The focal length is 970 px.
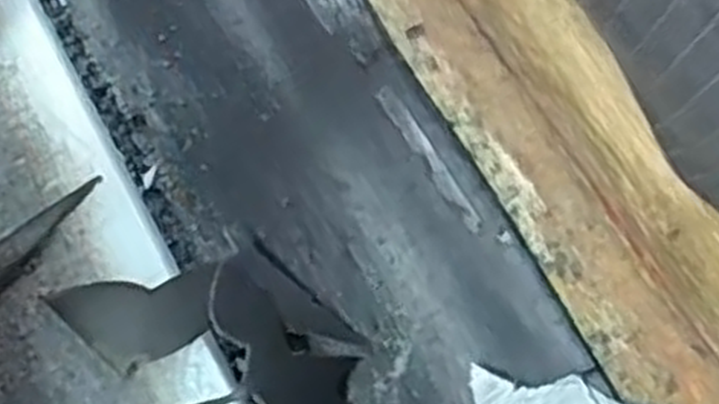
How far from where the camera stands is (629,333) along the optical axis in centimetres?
42.6

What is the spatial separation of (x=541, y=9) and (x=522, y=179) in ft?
0.259

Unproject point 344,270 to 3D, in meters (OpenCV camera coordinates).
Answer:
(-0.007, 0.033, 0.464)

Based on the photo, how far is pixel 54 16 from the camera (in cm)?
51.9

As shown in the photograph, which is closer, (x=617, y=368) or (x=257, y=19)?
(x=617, y=368)

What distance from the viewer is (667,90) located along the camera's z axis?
11.47 inches

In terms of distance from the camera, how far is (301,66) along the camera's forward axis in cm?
49.0

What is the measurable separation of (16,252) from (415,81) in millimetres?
200

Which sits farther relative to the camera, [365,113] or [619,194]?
[365,113]

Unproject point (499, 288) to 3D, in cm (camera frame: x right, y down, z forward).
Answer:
(6.4, 4.0, 43.9)

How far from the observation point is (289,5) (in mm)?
506

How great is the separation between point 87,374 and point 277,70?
0.569 ft

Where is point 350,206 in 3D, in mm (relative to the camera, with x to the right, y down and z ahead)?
(-4, 2, 470)

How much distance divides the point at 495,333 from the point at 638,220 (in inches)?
3.21

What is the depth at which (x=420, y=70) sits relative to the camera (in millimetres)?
479

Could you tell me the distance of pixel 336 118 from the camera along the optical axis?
0.478m

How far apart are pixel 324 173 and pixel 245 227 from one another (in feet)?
0.153

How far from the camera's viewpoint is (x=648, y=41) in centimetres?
28.5

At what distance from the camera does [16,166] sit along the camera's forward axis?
1.511 ft

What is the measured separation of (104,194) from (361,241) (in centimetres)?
12.0

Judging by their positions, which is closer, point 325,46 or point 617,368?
point 617,368
